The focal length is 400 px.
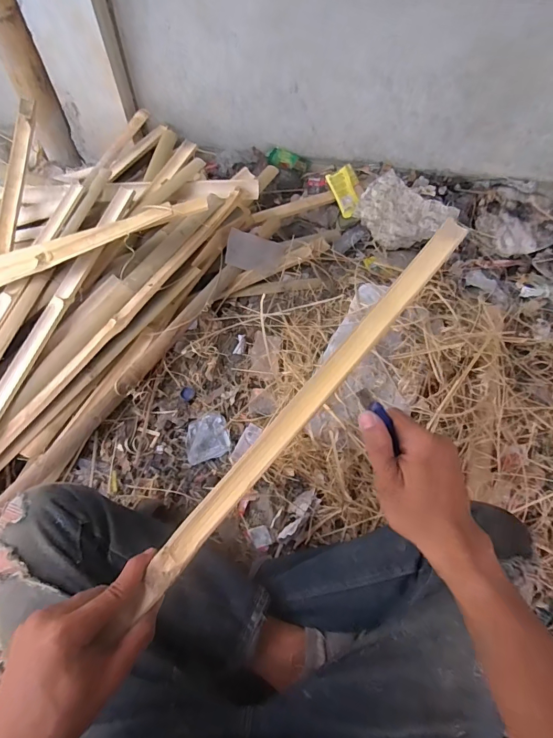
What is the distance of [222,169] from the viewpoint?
113.7 cm

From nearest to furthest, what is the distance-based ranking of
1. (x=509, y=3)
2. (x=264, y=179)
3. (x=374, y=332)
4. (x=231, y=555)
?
(x=374, y=332)
(x=231, y=555)
(x=509, y=3)
(x=264, y=179)

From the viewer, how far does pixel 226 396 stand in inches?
32.70

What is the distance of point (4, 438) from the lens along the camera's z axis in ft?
2.301

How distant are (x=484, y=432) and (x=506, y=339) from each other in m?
0.251

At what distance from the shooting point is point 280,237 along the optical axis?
3.427ft

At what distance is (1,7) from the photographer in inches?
32.30

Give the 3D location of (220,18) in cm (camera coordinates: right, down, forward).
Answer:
(-11.9, -74.4, 84.9)

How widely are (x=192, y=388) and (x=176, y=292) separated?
0.205 meters

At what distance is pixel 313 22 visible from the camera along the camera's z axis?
32.90 inches

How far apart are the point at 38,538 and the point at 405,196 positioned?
3.332 ft

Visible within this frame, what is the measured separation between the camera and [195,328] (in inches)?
35.50

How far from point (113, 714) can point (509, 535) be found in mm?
490

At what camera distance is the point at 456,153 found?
3.400ft

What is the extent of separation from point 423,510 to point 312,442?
394 mm

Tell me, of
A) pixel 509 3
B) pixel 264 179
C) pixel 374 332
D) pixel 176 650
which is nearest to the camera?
pixel 374 332

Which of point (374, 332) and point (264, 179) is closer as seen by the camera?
point (374, 332)

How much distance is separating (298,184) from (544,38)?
23.23 inches

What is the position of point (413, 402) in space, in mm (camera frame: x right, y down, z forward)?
(252, 61, 734)

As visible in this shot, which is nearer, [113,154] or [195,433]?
[195,433]

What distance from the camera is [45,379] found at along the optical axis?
0.739 meters

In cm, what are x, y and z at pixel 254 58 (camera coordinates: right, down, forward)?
(-4.9, -70.2, 90.3)

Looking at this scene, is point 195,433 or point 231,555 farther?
point 195,433
